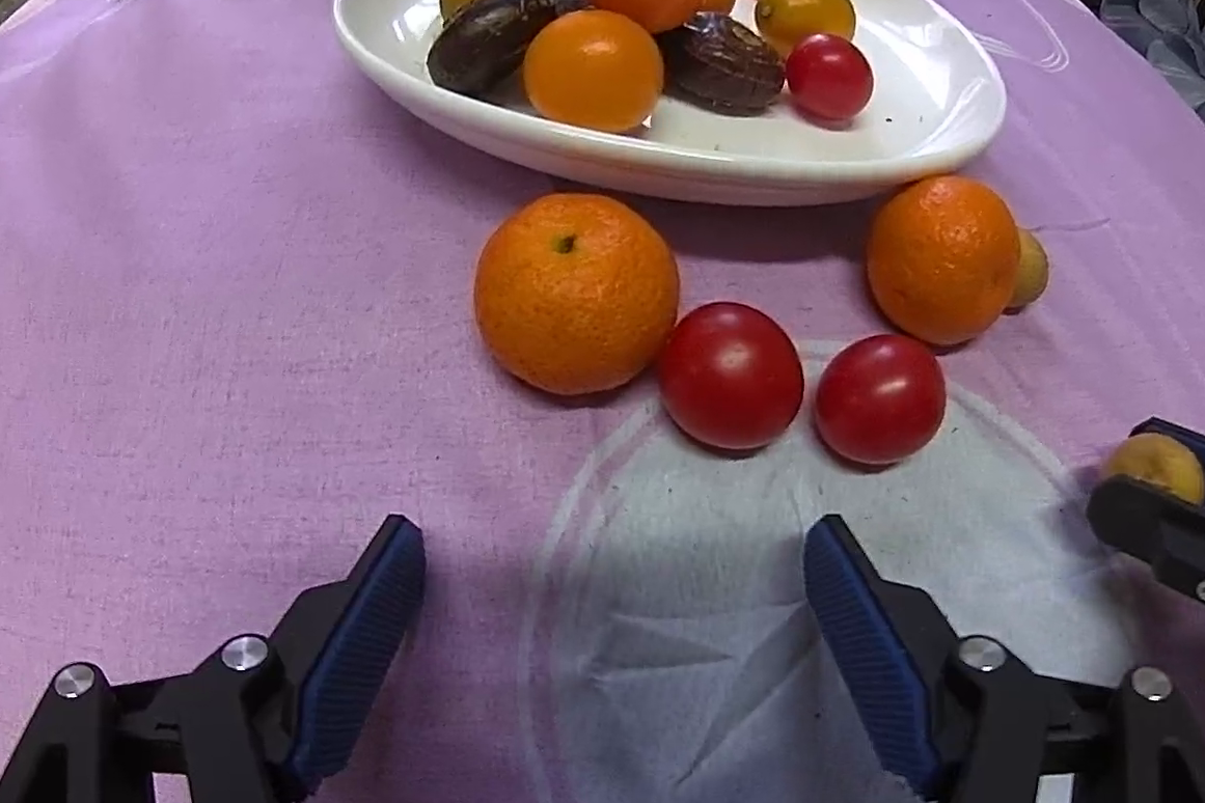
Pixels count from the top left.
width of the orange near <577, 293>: 42 mm
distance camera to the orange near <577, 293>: 121 mm
